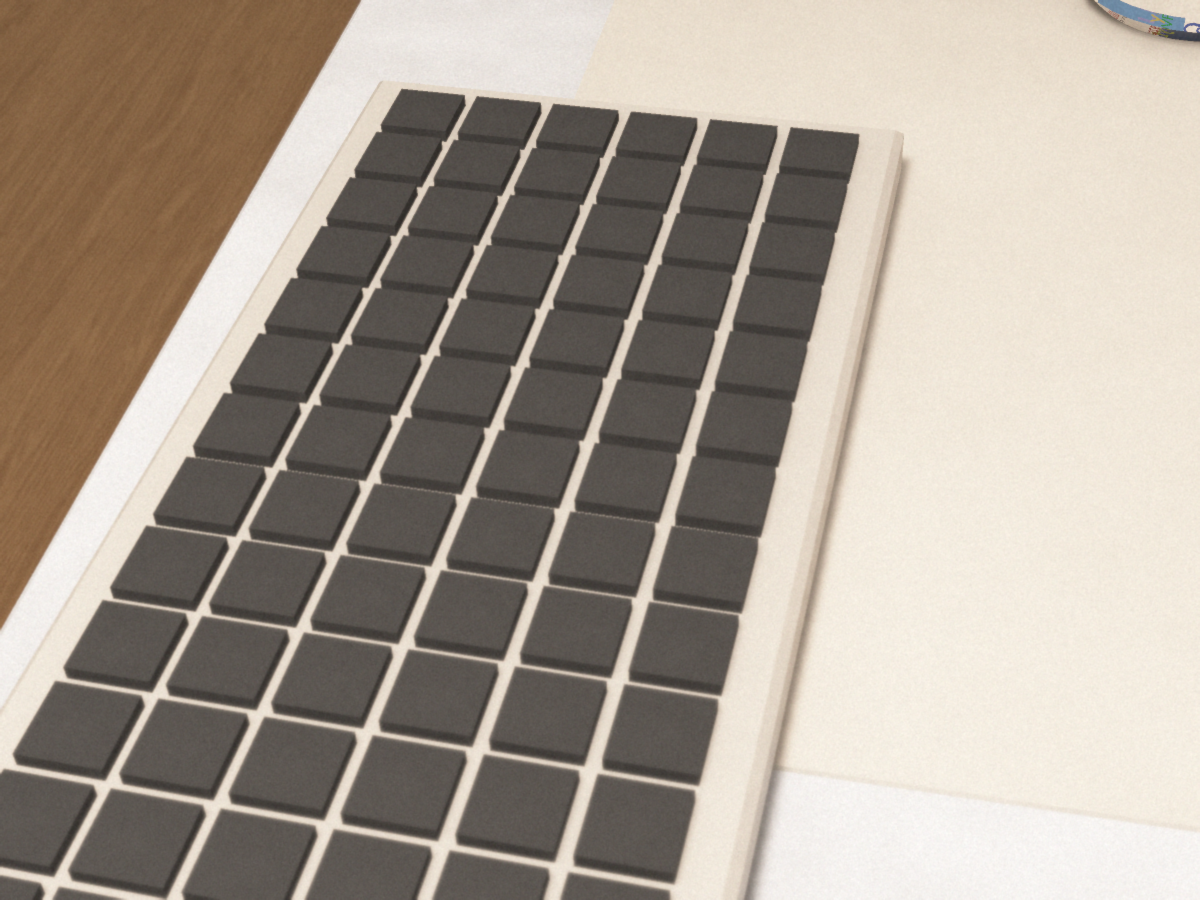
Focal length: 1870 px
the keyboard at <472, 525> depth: 34 cm
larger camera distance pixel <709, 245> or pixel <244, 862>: pixel <709, 245>
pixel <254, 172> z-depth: 175 cm
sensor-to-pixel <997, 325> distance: 40 cm
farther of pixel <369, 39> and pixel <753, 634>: pixel <369, 39>
